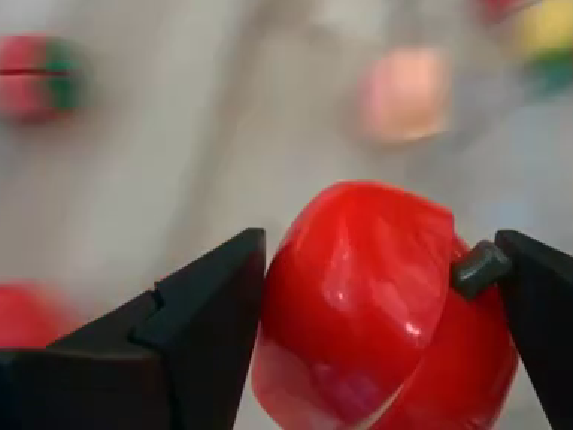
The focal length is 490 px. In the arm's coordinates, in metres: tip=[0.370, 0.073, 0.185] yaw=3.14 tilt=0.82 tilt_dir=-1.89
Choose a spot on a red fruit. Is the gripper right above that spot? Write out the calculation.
Red fruit: pixel (376, 311)
Where the gripper would land: (381, 250)
Offset right in the picture ~ -0.010 m
Offset up in the picture ~ -0.017 m
Picture right, in the arm's axes = (cos(yaw), sin(yaw)) = (cos(3.14), sin(3.14)) = (-1.000, 0.002)
Picture up, in the arm's axes = (-sin(yaw), cos(yaw)) = (-0.002, -1.000)
Move = offset right * picture right + offset up * picture up = -0.010 * (-1.000, 0.002) + (-0.017) * (-0.002, -1.000) = (0.010, 0.017) m
Target = tip + move = (0.370, 0.073) + (0.010, 0.017) = (0.380, 0.090) m
Length of the move = sqrt(0.010**2 + 0.017**2) = 0.01972 m
Lined up (within 0.02 m)? 0.01972 < 0.02, so yes
